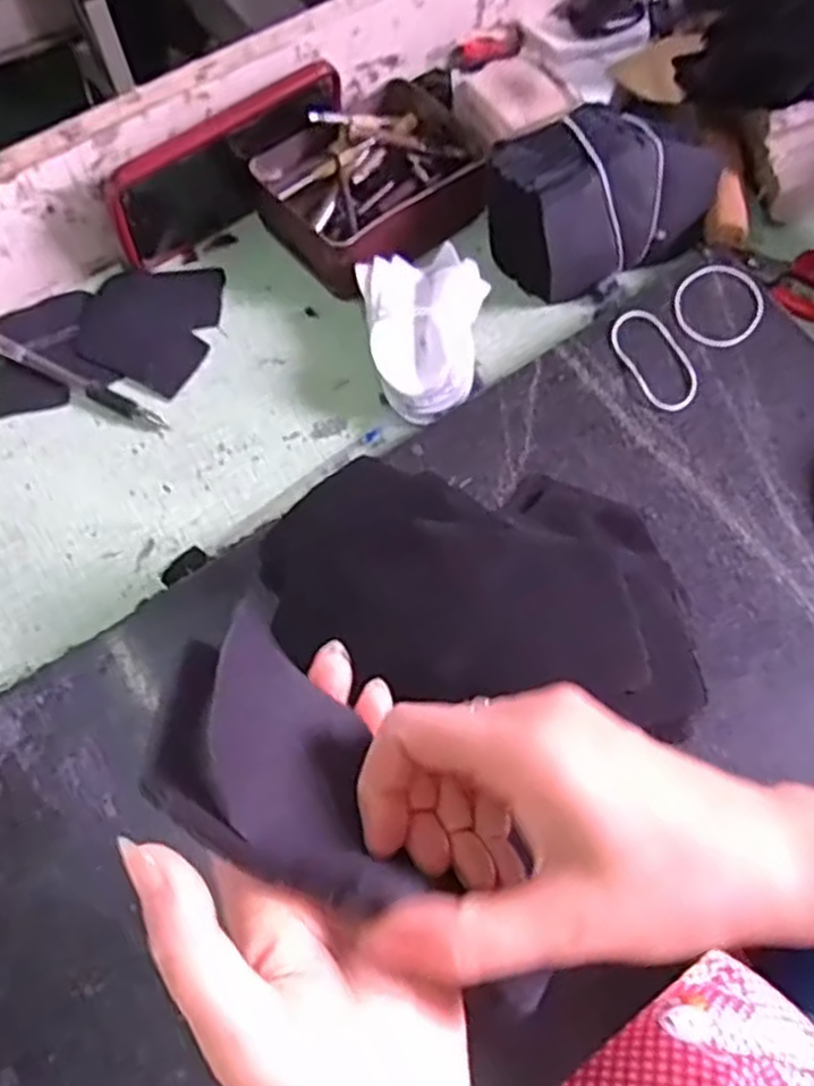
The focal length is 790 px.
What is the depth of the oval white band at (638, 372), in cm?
45.7
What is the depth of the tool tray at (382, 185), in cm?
49.6
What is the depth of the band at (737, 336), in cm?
47.2
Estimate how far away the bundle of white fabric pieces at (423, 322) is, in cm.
46.9
